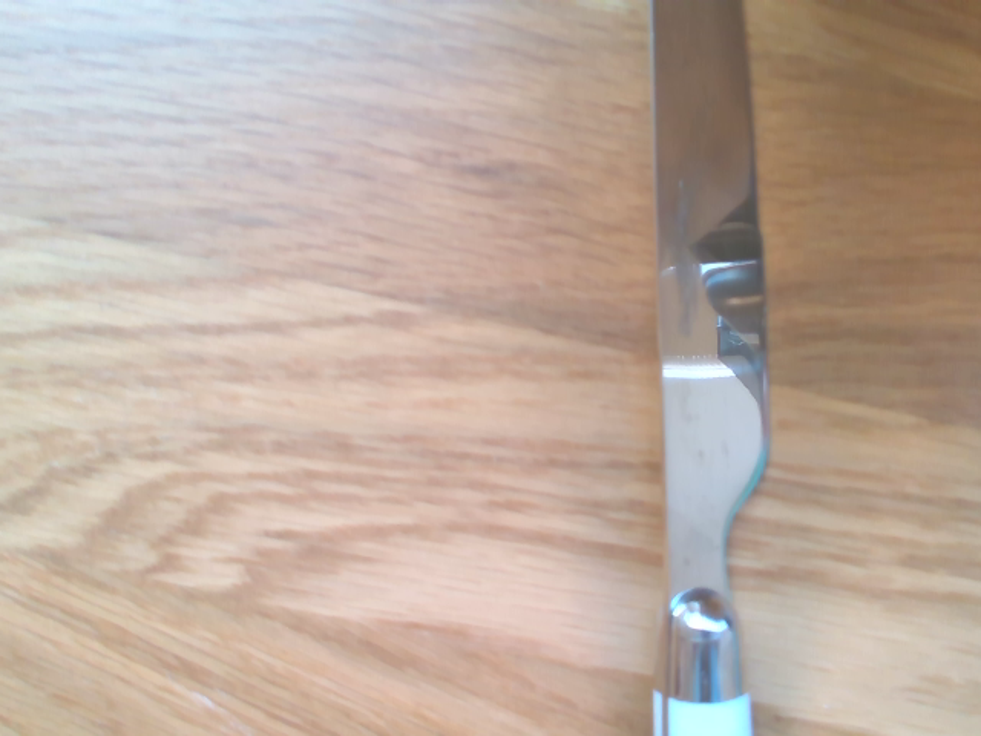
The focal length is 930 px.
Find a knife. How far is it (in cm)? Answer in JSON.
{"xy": [710, 244], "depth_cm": 14.4}
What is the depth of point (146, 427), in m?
0.144
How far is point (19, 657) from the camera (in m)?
0.145
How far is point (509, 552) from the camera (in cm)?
14.6
